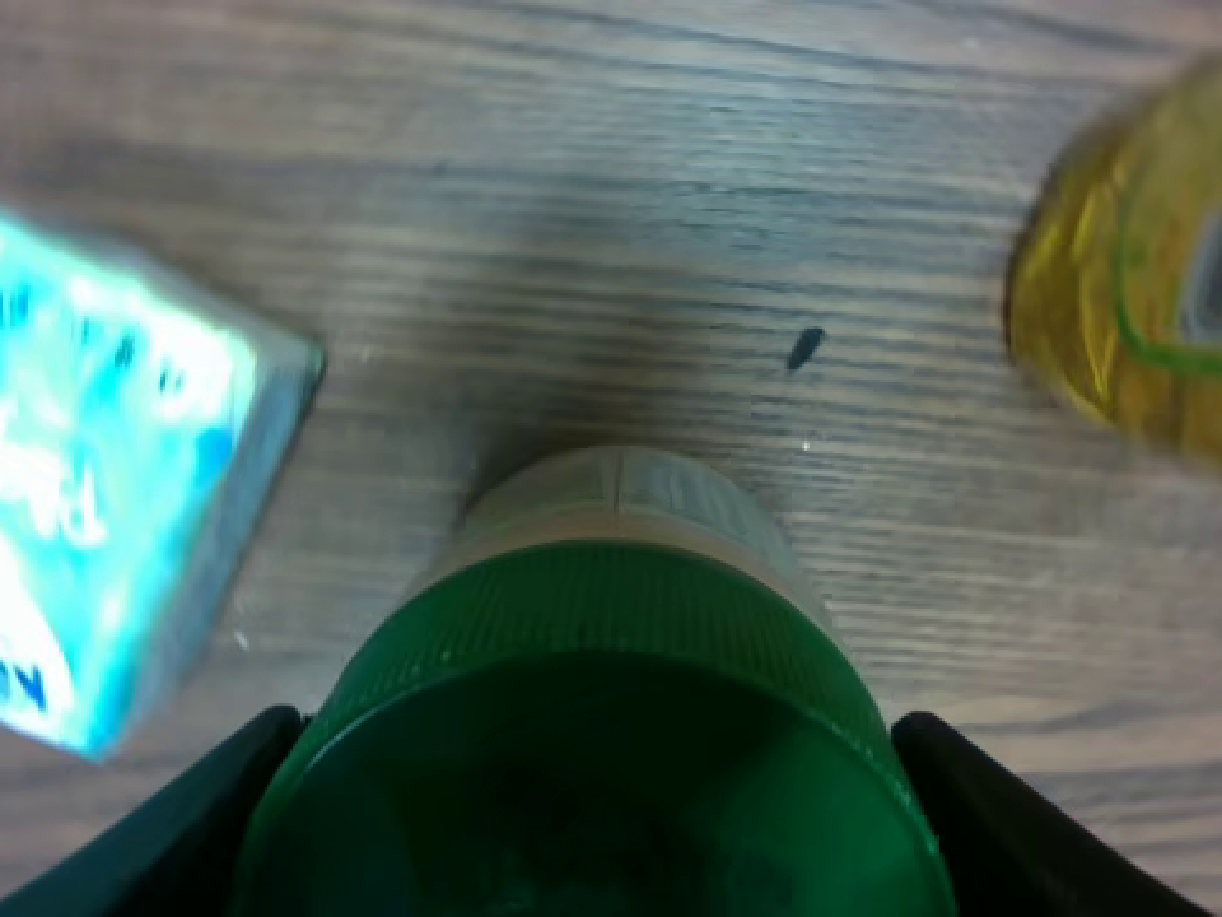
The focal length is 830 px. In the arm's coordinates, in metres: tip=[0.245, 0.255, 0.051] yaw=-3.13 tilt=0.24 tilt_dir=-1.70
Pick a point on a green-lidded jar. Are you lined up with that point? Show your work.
Green-lidded jar: pixel (591, 747)
Where the gripper would land: (611, 581)
Error right in the image ≈ -0.003 m
Error up in the image ≈ 0.017 m (as if seen from straight overhead; perspective puts the point's pixel below the landing spot)
Image right, in the arm's axes = (cos(yaw), sin(yaw)) = (cos(-3.13), sin(-3.13)) = (-1.000, -0.012)
Image up, in the arm's axes = (-sin(yaw), cos(yaw)) = (0.012, -1.000)
Move = error right · image right + error up · image up = -0.003 · (-1.000, -0.012) + 0.017 · (0.012, -1.000) = (0.003, -0.017) m
New position = tip + move = (0.245, 0.255) + (0.003, -0.017) = (0.248, 0.238) m
Distance to move = √(0.003² + (-0.017)²) = 0.017 m
Lined up (within 0.02 m)? 0.017 < 0.02, so yes
